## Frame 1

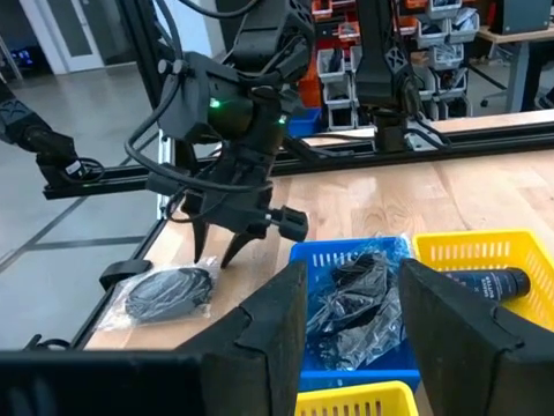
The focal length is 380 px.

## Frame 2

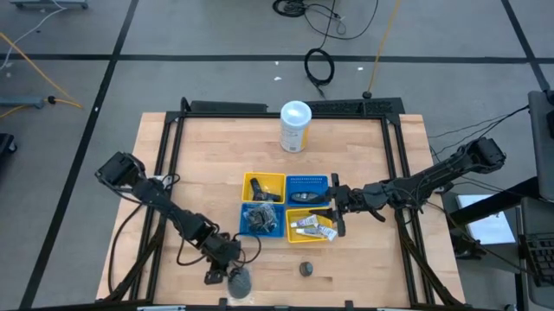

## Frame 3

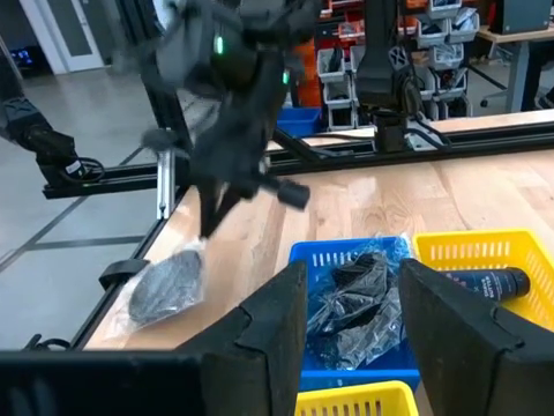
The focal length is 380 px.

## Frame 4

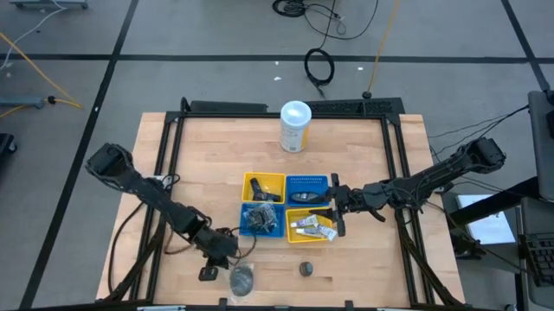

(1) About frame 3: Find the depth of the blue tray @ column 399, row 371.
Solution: 0.24 m
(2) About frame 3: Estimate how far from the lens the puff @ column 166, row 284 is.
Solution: 0.44 m
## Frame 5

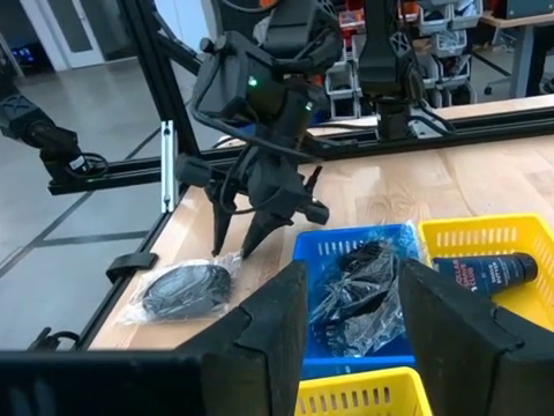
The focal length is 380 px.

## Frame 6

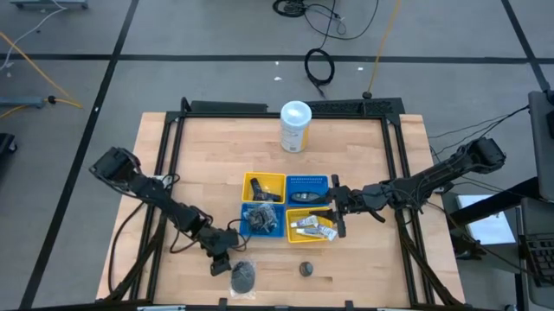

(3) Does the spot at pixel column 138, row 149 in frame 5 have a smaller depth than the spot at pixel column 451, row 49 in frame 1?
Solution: No
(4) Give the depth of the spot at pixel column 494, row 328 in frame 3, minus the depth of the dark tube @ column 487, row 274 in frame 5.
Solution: -0.25 m
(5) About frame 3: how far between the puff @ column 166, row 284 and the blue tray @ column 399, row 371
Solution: 0.29 m
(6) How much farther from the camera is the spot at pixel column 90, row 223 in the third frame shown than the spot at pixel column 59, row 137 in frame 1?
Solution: 1.78 m
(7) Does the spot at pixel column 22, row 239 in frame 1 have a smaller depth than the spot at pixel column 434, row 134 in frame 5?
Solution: No
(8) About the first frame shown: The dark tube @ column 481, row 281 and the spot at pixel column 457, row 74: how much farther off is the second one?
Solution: 1.68 m
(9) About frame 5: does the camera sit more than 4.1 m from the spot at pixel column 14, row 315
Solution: No
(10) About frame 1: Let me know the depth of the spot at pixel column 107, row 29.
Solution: 5.29 m
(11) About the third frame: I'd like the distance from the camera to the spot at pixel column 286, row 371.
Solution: 0.07 m
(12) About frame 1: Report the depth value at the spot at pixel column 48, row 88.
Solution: 5.57 m
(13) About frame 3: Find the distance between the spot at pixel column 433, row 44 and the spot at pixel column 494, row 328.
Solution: 2.24 m
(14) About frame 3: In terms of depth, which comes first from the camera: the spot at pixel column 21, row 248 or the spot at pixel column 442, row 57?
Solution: The spot at pixel column 442, row 57
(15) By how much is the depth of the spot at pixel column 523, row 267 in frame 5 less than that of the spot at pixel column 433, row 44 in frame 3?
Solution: 1.63 m
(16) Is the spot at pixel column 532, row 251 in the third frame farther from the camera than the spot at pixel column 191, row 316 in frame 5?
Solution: No
